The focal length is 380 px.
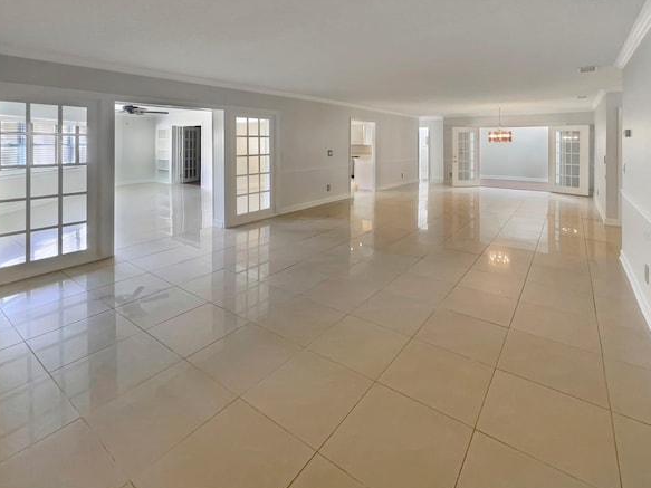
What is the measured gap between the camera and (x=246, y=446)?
1.67 metres

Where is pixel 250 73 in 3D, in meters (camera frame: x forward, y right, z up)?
(4.98, -1.00, 2.28)

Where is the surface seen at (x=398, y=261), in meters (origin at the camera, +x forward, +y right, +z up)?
(4.28, 0.83, -0.20)

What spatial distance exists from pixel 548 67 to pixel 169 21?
176 inches

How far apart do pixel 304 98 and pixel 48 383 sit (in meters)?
6.35

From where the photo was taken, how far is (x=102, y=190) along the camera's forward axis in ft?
14.7

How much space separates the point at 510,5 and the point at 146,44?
10.5 feet

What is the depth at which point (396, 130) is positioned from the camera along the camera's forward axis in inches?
426

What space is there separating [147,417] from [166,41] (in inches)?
130

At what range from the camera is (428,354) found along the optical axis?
7.82 ft

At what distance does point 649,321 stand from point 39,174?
222 inches

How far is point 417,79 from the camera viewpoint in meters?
5.48

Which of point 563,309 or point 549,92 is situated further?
point 549,92

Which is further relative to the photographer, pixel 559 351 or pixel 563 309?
pixel 563 309

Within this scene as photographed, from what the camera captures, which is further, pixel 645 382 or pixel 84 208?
pixel 84 208

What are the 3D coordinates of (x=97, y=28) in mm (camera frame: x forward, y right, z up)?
(3136, -1909, 1808)

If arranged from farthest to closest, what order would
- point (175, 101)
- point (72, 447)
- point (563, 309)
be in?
1. point (175, 101)
2. point (563, 309)
3. point (72, 447)

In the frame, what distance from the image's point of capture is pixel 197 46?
3.70 metres

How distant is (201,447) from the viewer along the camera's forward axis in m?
1.66

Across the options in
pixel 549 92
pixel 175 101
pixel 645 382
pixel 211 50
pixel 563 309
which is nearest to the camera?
pixel 645 382

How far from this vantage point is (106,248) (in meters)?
4.58

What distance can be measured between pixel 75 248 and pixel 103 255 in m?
0.29

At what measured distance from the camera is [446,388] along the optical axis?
205 centimetres
